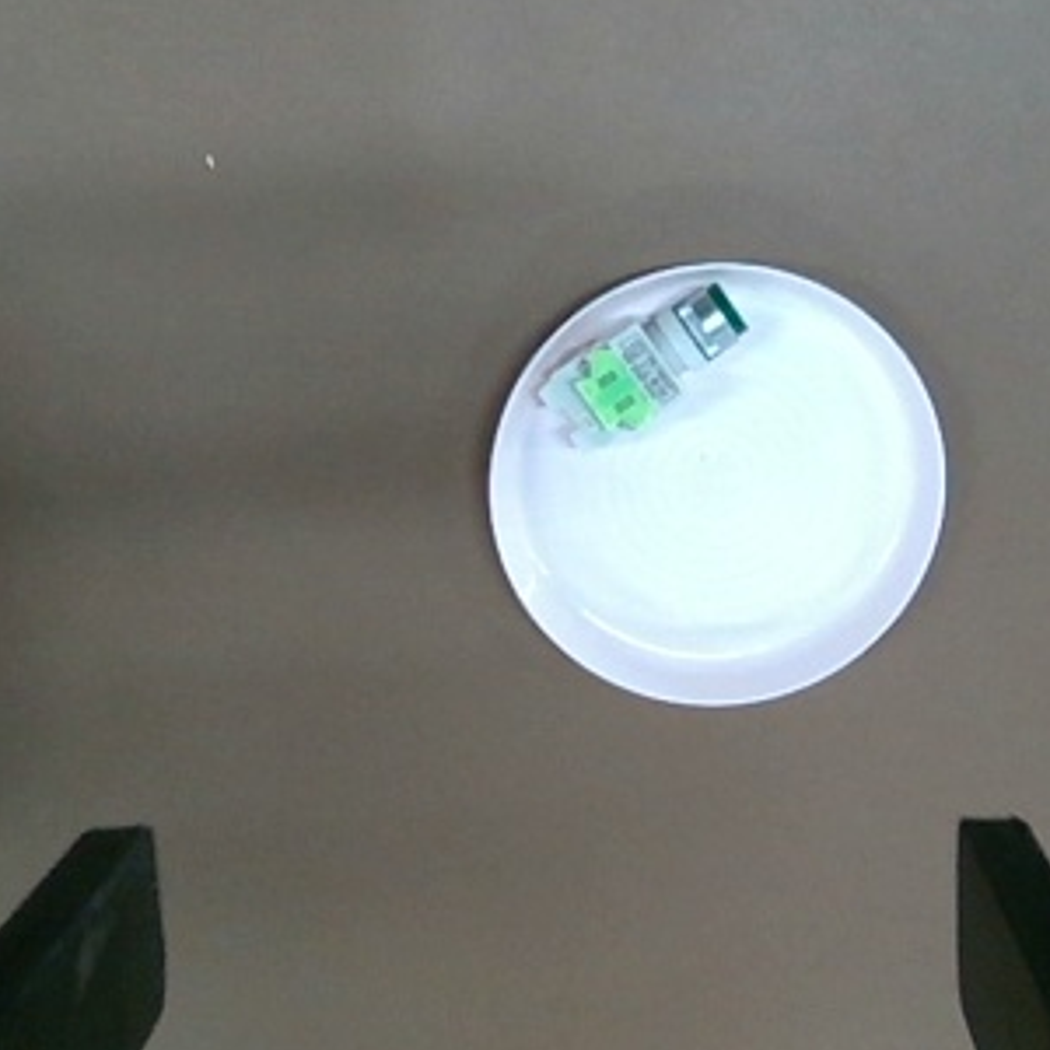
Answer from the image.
(1) Width of the plate please.
Solution: 0.184 m
(2) Tell me how far into the scene the plate sits, measured from the camera.
Solution: 0.569 m
